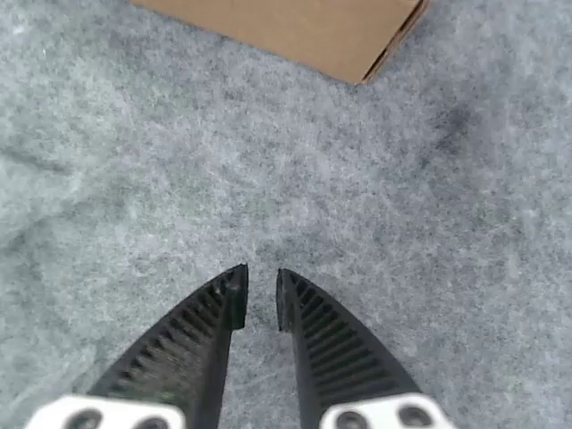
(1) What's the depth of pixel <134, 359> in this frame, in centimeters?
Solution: Along the camera's viewing axis, pixel <134, 359> is 8.9 centimeters out.
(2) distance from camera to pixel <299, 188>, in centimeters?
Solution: Pixel <299, 188> is at a depth of 14.6 centimeters.
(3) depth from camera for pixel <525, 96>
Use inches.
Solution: Along the camera's viewing axis, pixel <525, 96> is 6.2 inches out.
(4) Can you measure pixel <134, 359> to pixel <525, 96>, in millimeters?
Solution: From pixel <134, 359> to pixel <525, 96> it is 164 millimeters.
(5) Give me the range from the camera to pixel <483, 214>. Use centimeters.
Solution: Along the camera's viewing axis, pixel <483, 214> is 15.3 centimeters out.
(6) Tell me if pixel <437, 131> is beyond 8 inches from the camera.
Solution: No.
